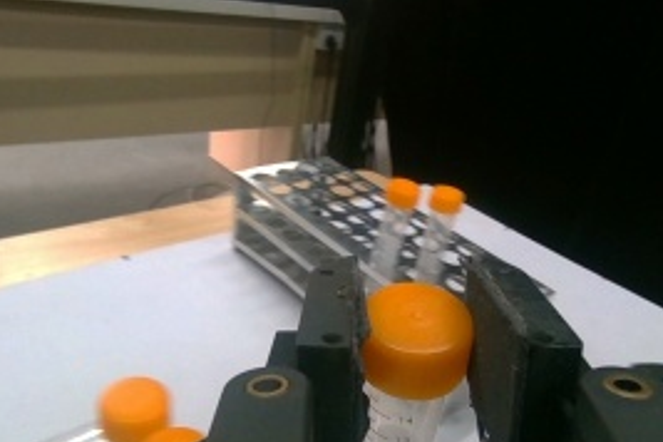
gripper aperture needed for the orange screw cap at (x=420, y=326)?
Answer: Roughly 2 cm.
